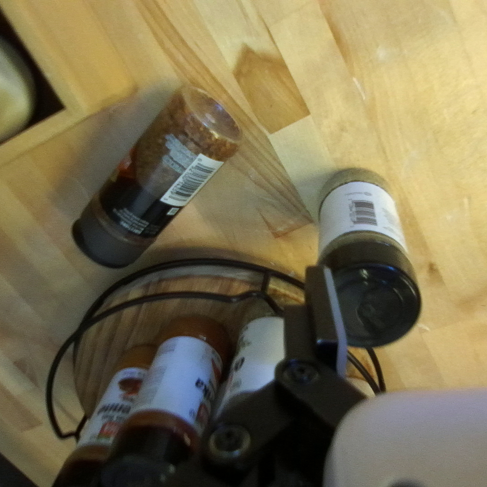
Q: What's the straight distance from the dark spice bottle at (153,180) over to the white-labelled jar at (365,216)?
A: 4.4 inches
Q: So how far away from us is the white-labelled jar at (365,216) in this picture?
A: 8.7 inches
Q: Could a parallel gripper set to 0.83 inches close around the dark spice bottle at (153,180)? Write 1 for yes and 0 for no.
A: 0
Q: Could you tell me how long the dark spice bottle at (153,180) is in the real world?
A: 4.6 inches
